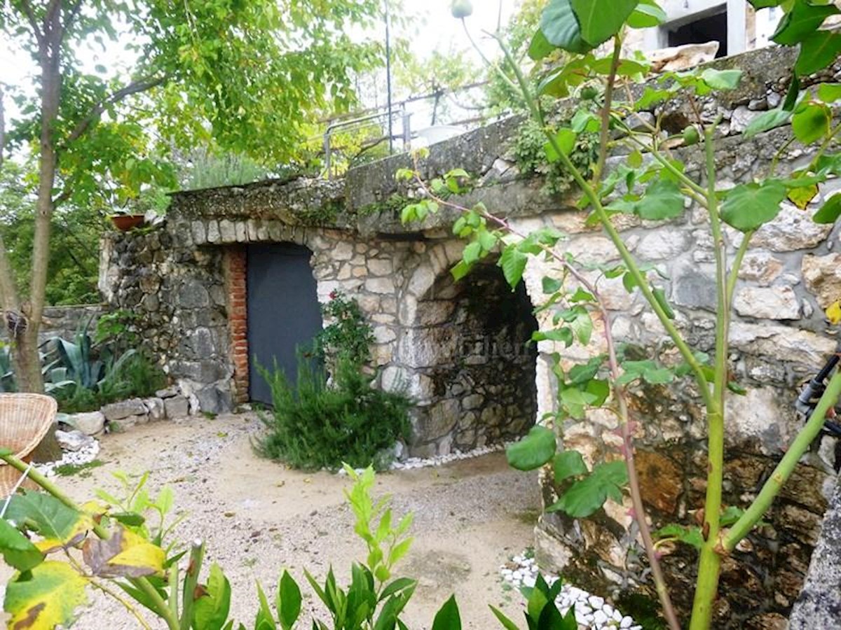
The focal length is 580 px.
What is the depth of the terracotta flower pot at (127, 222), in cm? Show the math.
Opposite edges: (110, 220), (145, 219)
Real span ≈ 34.7 cm
Apparent span = sqrt((145 - 110)^2 + (220 - 219)^2) = 35 px
Distance from the camera = focal length * real span / apparent span = 580 * 34.7 / 35 = 575.0 cm
